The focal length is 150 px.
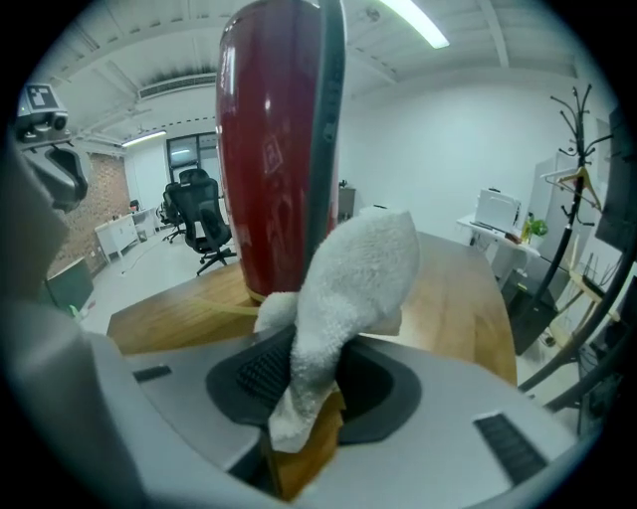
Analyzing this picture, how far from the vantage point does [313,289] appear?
81 millimetres

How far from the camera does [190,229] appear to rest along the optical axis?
121.1 centimetres

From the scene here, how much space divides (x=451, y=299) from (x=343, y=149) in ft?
12.04

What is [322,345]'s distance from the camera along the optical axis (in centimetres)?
7.3

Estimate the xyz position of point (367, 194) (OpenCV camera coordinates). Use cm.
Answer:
(100.1, -115.0, 276.7)

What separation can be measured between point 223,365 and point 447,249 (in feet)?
2.07

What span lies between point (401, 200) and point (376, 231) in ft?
8.66

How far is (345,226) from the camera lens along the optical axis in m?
0.08

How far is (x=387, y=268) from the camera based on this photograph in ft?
0.24

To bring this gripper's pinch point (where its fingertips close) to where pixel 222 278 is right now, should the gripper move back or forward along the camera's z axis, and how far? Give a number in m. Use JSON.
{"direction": "forward", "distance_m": 0.195}

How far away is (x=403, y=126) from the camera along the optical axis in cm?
172.8

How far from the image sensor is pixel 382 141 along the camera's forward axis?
2135 millimetres

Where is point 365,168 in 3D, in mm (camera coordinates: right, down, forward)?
(949, -1640, 2622)

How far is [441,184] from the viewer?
5.184ft

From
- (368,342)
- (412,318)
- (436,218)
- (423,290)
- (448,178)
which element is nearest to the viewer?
(368,342)

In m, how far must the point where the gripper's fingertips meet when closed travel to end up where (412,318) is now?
0.19

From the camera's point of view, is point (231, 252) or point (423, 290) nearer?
point (423, 290)

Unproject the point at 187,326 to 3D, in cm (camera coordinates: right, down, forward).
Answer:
(-20.7, 11.9, 18.0)

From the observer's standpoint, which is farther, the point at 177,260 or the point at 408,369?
the point at 177,260

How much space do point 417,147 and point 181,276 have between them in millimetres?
3684

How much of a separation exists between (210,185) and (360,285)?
152.3 cm

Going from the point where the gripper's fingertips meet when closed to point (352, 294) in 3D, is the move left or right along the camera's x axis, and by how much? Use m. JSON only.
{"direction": "right", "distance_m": 0.025}

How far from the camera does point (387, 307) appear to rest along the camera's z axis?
0.07m

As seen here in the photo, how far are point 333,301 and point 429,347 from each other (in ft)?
0.62

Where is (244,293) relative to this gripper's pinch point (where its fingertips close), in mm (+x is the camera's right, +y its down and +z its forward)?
(-128, 24, 150)

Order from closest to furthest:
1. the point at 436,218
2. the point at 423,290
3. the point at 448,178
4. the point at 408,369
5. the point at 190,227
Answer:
the point at 408,369 → the point at 423,290 → the point at 190,227 → the point at 448,178 → the point at 436,218
